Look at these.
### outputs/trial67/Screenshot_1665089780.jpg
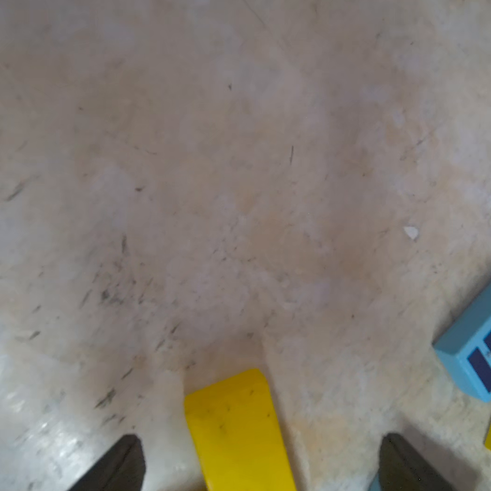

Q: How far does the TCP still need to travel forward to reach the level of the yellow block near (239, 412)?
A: 15 millimeters
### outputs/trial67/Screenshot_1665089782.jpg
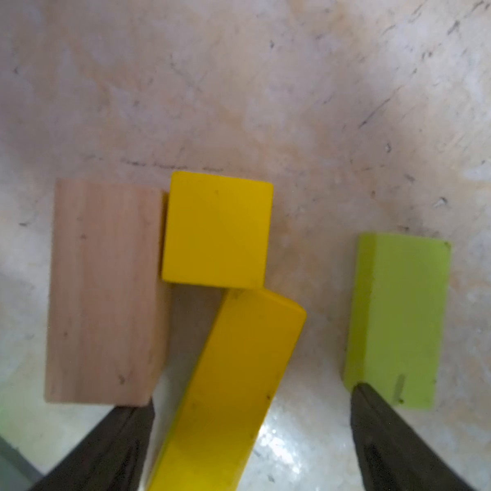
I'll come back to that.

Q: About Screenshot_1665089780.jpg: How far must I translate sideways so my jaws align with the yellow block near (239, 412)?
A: 7 millimeters to the left
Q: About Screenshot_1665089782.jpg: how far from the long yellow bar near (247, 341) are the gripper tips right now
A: 19 millimeters
